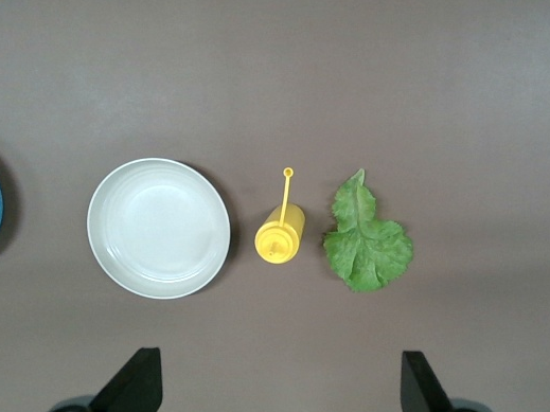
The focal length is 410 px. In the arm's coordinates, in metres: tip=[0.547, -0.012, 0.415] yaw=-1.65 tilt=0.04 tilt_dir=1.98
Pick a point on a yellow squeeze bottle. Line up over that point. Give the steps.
Yellow squeeze bottle: at (280, 235)
Spot straight below the gripper: (311, 214)
Offset right in the image ≈ -0.029 m
Offset up in the image ≈ -0.001 m
Image right, in the arm's axes = (cos(yaw), sin(yaw)) = (cos(-1.65), sin(-1.65)) = (-0.079, -0.997)
Image up, in the arm's axes = (-sin(yaw), cos(yaw)) = (0.997, -0.079)
Move = offset right * image right + offset up * image up = -0.029 * (-0.079, -0.997) + (-0.001) * (0.997, -0.079) = (0.001, 0.029) m
Target = tip + move = (0.547, -0.012) + (0.001, 0.029) = (0.548, 0.017) m
Distance to move = sqrt(0.001^2 + 0.029^2) = 0.029 m
Lined up before moving (within 0.02 m)? 0.029 >= 0.02, so no
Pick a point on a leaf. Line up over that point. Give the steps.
Leaf: at (369, 251)
Spot straight below the gripper: (311, 214)
Offset right in the image ≈ 0.080 m
Offset up in the image ≈ -0.053 m
Image right, in the arm's axes = (cos(yaw), sin(yaw)) = (cos(-1.65), sin(-1.65)) = (-0.079, -0.997)
Image up, in the arm's axes = (-sin(yaw), cos(yaw)) = (0.997, -0.079)
Move = offset right * image right + offset up * image up = 0.080 * (-0.079, -0.997) + (-0.053) * (0.997, -0.079) = (-0.059, -0.076) m
Target = tip + move = (0.547, -0.012) + (-0.059, -0.076) = (0.488, -0.088) m
Distance to move = sqrt((-0.059)^2 + (-0.076)^2) = 0.096 m
Lined up before moving (within 0.02 m)? 0.096 >= 0.02, so no
